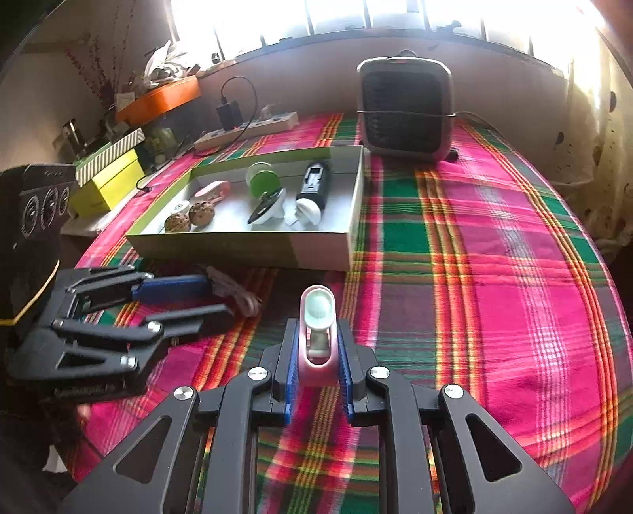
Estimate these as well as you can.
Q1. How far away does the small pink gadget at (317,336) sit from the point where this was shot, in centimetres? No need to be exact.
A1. 11cm

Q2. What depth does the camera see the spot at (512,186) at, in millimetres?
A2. 210mm

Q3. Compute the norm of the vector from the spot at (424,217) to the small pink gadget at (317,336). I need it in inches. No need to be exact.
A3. 6in

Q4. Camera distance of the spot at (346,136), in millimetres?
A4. 363mm

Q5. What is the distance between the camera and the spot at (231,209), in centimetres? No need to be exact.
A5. 26cm

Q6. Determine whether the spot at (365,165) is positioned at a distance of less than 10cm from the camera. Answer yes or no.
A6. No

